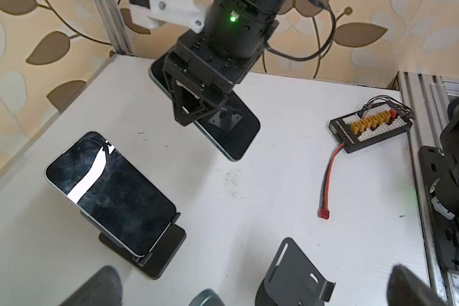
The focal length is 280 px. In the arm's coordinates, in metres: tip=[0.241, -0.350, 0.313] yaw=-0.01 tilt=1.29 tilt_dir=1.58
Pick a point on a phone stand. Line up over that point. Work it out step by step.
Phone stand: pixel (293, 292)
Where the gripper would land: below the picture
Error right in the picture ≈ 0.029 m
Error up in the picture ≈ 0.064 m
Picture right, in the arm's axes = (cos(yaw), sin(yaw)) = (cos(-0.01), sin(-0.01)) = (1.000, -0.010)
Picture up, in the arm's axes = (-sin(yaw), cos(yaw)) = (0.010, 1.000)
Move = error right · picture right + error up · picture up = 0.029 · (1.000, -0.010) + 0.064 · (0.010, 1.000) = (0.030, 0.064) m
New position = tip + move = (0.241, -0.350) + (0.030, 0.064) = (0.271, -0.286) m
Distance to move = √(0.030² + 0.064²) = 0.071 m
Already lined up (within 0.02 m)? 0.071 ≥ 0.02, so no
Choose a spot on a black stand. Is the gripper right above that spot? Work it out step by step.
Black stand: pixel (176, 236)
Where the gripper would land: below the picture
Error right in the picture ≈ -0.128 m
Error up in the picture ≈ 0.155 m
Picture right, in the arm's axes = (cos(yaw), sin(yaw)) = (cos(-0.01), sin(-0.01)) = (1.000, -0.010)
Picture up, in the arm's axes = (-sin(yaw), cos(yaw)) = (0.010, 1.000)
Move = error right · picture right + error up · picture up = -0.128 · (1.000, -0.010) + 0.155 · (0.010, 1.000) = (-0.126, 0.156) m
New position = tip + move = (0.241, -0.350) + (-0.126, 0.156) = (0.115, -0.194) m
Distance to move = √((-0.126)² + 0.156²) = 0.201 m
Lined up (within 0.02 m)? 0.201 ≥ 0.02, so no
